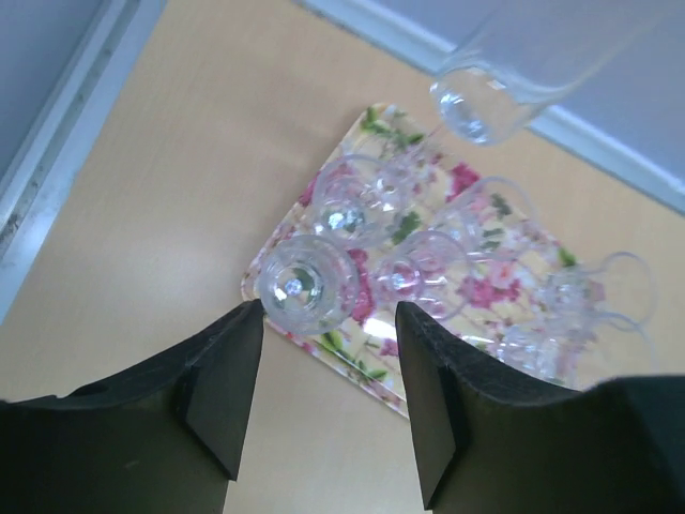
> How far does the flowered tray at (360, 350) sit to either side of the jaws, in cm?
right 2 cm
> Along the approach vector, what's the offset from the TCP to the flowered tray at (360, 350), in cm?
8 cm
